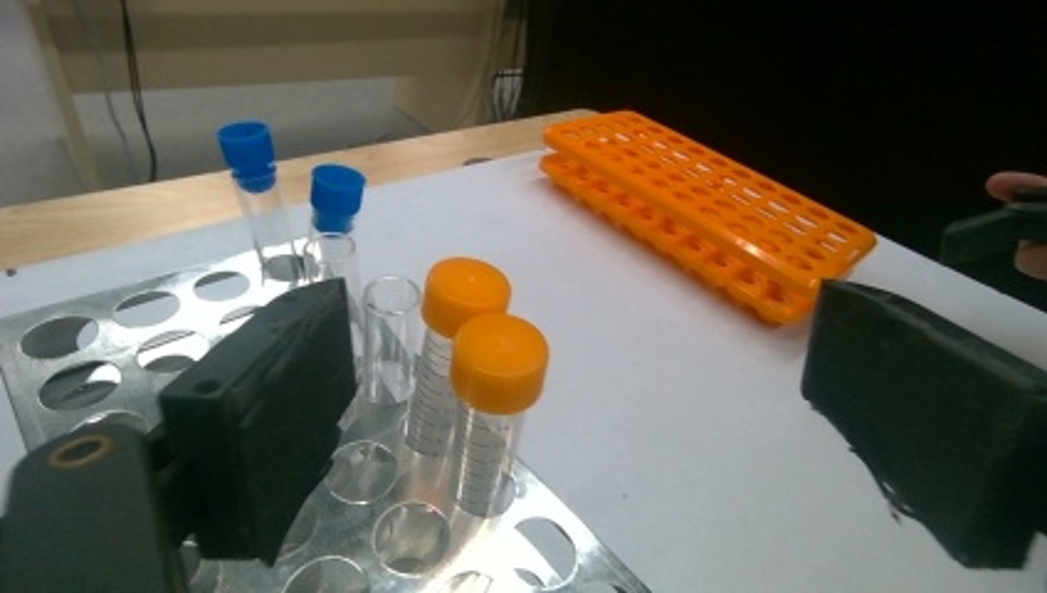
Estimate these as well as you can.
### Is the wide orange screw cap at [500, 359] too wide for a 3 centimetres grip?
Nope

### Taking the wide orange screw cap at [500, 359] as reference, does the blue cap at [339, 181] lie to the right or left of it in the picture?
left

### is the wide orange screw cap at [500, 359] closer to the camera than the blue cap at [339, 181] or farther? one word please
closer

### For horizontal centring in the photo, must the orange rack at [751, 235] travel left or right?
left

